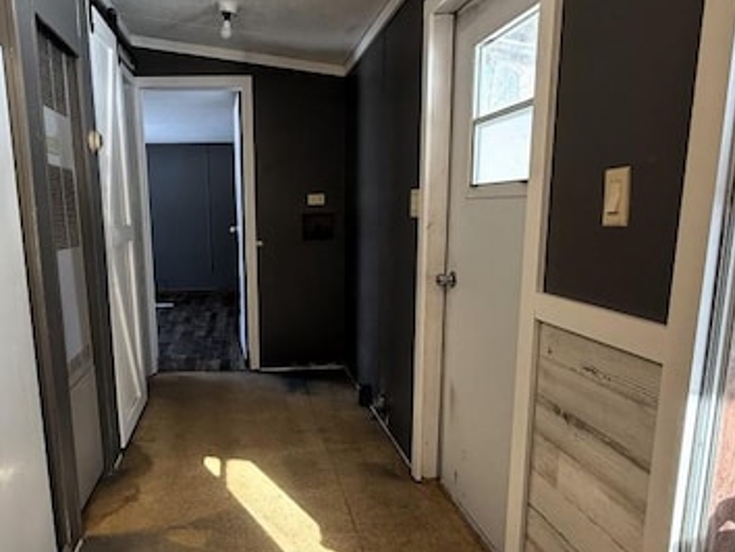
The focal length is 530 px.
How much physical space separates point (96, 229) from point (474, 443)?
1.82m

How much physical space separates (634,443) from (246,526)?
1442mm

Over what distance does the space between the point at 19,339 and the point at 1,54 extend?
0.82 m

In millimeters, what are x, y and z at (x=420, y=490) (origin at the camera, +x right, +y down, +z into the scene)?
(209, 950, 2371)

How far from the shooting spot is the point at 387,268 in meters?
2.95

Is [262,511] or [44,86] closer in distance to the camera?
[44,86]

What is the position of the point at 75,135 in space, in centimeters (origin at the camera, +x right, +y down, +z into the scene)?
(-122, -59, 206)

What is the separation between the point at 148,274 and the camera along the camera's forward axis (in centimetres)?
365

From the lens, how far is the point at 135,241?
3.23 metres

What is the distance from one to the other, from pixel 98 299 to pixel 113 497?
0.87m

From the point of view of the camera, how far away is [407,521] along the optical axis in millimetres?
2123

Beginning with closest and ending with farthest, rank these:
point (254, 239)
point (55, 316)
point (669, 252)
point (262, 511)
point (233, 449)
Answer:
point (669, 252)
point (55, 316)
point (262, 511)
point (233, 449)
point (254, 239)

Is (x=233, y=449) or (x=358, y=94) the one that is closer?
(x=233, y=449)

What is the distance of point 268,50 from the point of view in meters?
3.62

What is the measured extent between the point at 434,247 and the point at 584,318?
3.56 feet

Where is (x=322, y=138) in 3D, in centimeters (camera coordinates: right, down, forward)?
(-36, -98, 390)

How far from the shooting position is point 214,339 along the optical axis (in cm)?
484

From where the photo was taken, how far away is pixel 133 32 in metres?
3.35

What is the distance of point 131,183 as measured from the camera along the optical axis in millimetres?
3189

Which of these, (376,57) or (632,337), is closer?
(632,337)

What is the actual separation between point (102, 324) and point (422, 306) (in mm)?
1428

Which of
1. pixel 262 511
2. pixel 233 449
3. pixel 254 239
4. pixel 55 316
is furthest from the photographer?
pixel 254 239

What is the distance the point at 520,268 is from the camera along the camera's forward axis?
1.84 m
